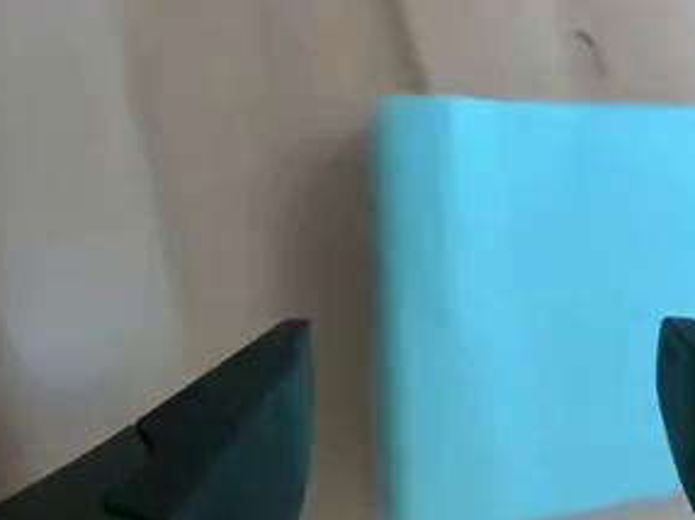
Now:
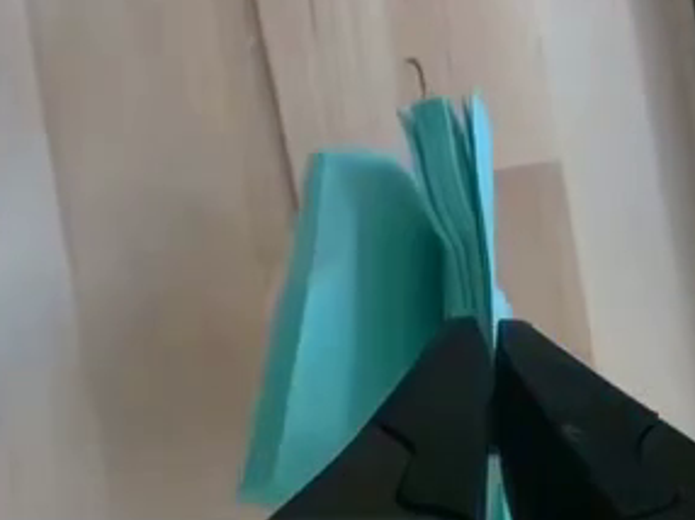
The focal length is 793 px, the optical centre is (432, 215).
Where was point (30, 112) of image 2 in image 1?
[126, 133]
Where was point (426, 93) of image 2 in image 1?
[605, 78]
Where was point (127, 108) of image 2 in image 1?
[245, 119]
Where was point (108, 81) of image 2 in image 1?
[219, 87]
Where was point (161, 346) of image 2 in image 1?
hidden
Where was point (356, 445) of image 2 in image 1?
on the gripper
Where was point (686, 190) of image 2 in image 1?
out of view
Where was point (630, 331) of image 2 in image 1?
out of view
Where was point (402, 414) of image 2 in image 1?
on the gripper
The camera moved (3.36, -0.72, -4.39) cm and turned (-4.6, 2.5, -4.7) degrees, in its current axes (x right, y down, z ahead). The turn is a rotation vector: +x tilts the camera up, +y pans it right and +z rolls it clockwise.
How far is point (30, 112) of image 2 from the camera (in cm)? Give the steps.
In image 1: (126, 133)
Lens distortion: small
Corrected for the turn = (126, 133) rotated by (4.6, -2.5, 4.7) degrees = (92, 39)
Parallax in y = 39 - 112 = -73 px
Pixels from centre = 39 - 215 = -176 px
Depth = (focal length × move down - pixels from centre × move ahead) / parallax = (793 × (-0.72) - (-176) × (-4.39)) / (-73) = (-570.96 - 772.64) / (-73) = -1343.6 / (-73) = 18.4 cm
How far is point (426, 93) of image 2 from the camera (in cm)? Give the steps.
In image 1: (605, 78)
Lens distortion: small
Corrected for the turn = (605, 78) rotated by (4.6, -2.5, 4.7) degrees = (585, 26)
Parallax in x = 585 - 426 = 159 px
Pixels from centre = 585 - 432 = 153 px
Depth = (focal length × move right - pixels from centre × move ahead) / parallax = (793 × 3.36 - 153 × (-4.39)) / 159 = (2664.48 - (-671.67)) / 159 = 3336.15 / 159 = 21.0 cm
